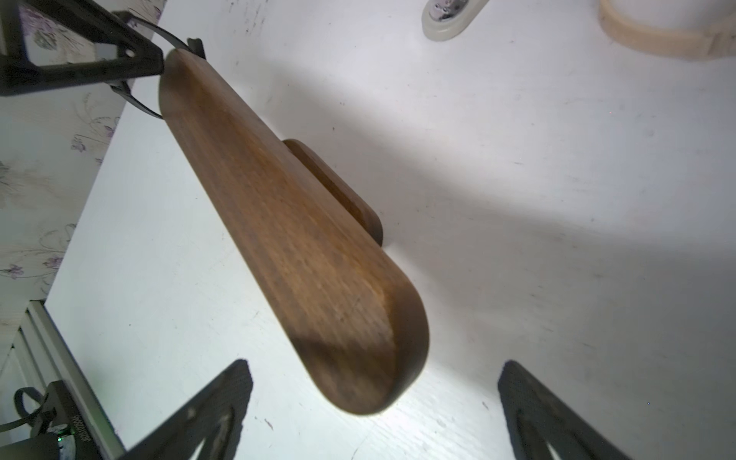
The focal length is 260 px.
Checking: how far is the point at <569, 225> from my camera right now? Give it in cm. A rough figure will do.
13
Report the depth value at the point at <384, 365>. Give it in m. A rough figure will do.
0.08
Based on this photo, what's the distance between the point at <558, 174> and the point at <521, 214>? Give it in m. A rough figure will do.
0.03
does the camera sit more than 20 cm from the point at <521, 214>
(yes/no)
no
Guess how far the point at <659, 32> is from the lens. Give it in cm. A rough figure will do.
13
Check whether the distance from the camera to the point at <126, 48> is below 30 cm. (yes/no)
yes
